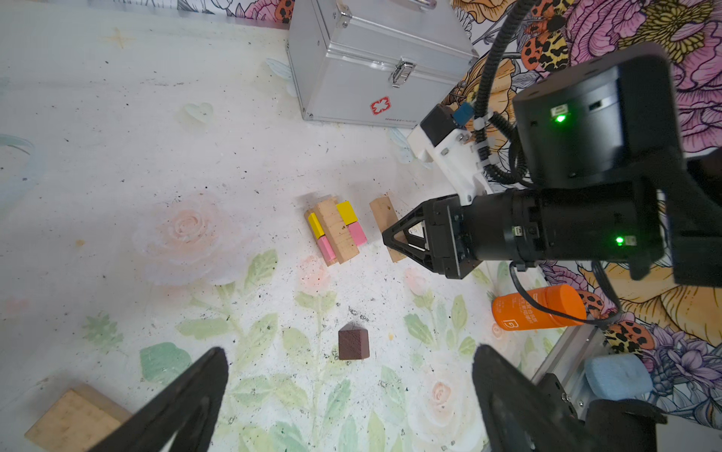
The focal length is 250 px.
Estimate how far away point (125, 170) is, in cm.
28.1
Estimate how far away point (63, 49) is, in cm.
30.4
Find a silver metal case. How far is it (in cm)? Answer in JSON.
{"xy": [375, 66], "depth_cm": 35.9}
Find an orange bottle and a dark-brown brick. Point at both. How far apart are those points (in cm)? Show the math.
Orange bottle: at (519, 313), depth ≈ 38.4 cm
Dark-brown brick: at (354, 344), depth ≈ 29.7 cm
Gap across the image ≈ 25.2 cm
Depth gap = 38.4 − 29.7 = 8.7 cm
Straight-line distance = √(gap across the image² + depth gap²) = √(25.2² + 8.7²) = 26.7 cm
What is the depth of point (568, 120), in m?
0.14
